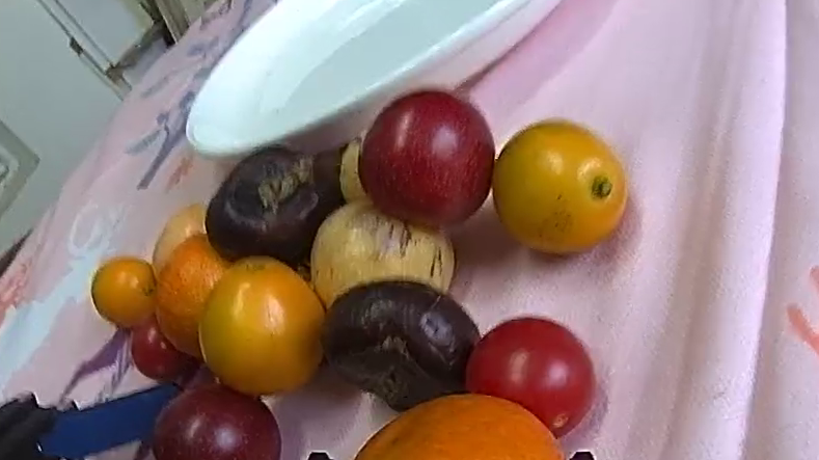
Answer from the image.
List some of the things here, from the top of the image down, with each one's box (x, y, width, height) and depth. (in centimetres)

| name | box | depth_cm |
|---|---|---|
| pale yellow round fruit | [310, 201, 145, 104] | 17.2 |
| dark brown mushroom | [323, 280, 157, 132] | 15.1 |
| red cherry tomato | [466, 318, 129, 118] | 13.6 |

